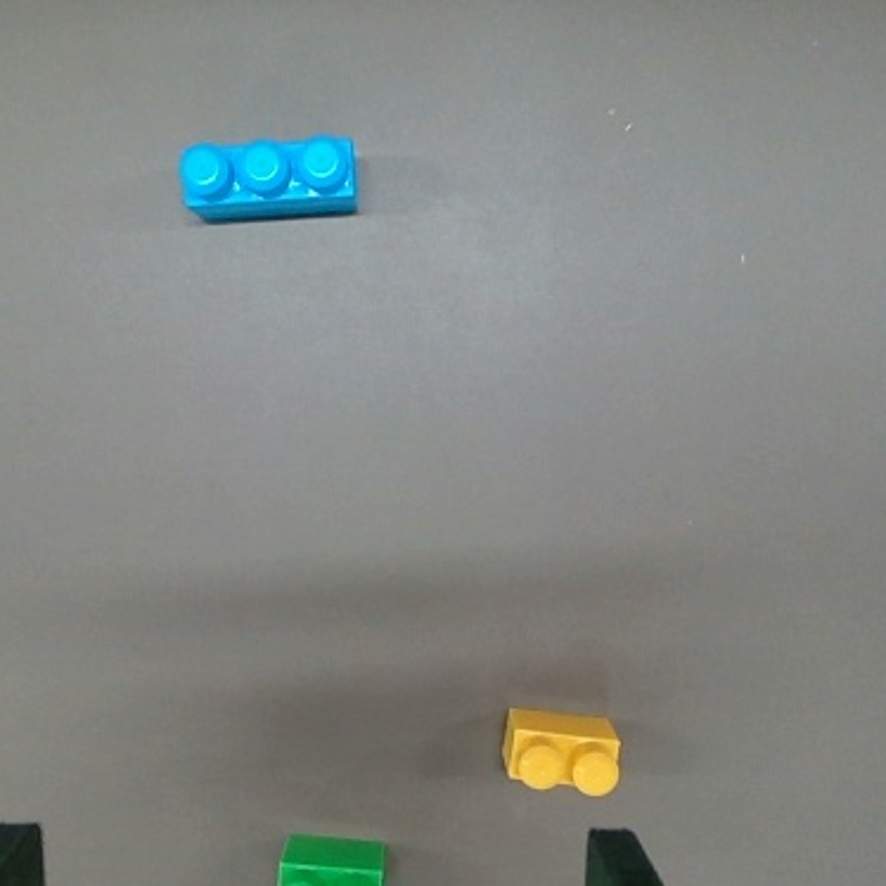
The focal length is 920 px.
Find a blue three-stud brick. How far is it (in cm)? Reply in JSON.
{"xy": [230, 181], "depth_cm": 48.4}
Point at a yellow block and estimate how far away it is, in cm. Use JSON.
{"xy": [550, 749], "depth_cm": 52.6}
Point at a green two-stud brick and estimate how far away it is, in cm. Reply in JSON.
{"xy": [330, 875], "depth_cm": 55.0}
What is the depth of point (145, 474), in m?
0.556
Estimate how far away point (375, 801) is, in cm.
58.1
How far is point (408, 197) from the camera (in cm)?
53.1
